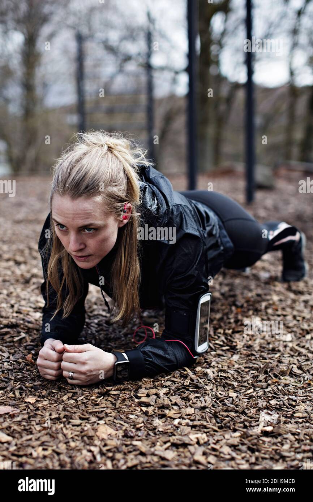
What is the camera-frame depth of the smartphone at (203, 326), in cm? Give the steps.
Edges: (204, 294), (200, 354)
Physical span across the view ≈ 27.8 cm
Span in the image = √((204 − 200)² + (354 − 294)²) = 60 px
Focal length ≈ 440 px
Depth = focal length × physical span ÷ span in the image = 440 × 27.8 ÷ 60 = 203.9 cm
